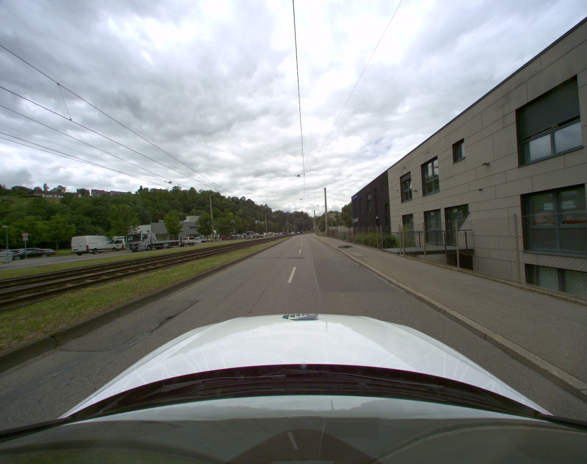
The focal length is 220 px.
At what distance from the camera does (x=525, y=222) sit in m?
8.88

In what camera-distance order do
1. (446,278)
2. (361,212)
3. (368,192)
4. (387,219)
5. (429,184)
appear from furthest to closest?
1. (361,212)
2. (368,192)
3. (387,219)
4. (429,184)
5. (446,278)

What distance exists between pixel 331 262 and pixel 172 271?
7.15 meters

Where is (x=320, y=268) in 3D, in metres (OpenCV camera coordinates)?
(0.93, 1.54, 9.10)

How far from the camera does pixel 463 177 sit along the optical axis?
12024 millimetres

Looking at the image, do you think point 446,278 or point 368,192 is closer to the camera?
point 446,278

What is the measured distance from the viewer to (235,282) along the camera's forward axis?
680cm

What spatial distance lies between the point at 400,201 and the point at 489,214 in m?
9.76

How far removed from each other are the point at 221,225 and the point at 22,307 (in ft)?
215

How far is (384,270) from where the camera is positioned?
8.00 meters

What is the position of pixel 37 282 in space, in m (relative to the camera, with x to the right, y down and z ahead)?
(-9.82, 1.92, 8.31)

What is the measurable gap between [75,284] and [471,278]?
42.3 ft

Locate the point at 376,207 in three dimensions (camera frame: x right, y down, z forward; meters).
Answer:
(9.72, -2.78, 27.01)

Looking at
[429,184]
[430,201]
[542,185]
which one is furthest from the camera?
[429,184]

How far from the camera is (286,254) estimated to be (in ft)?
48.5

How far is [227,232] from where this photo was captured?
68764 mm

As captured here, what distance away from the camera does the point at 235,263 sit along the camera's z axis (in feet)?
35.6

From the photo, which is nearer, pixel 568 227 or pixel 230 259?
pixel 568 227

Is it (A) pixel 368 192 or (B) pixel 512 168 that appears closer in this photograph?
(B) pixel 512 168

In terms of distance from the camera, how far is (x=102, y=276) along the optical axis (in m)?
9.06

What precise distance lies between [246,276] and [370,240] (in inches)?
626

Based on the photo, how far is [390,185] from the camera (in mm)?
21994

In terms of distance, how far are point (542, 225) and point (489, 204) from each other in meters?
2.36
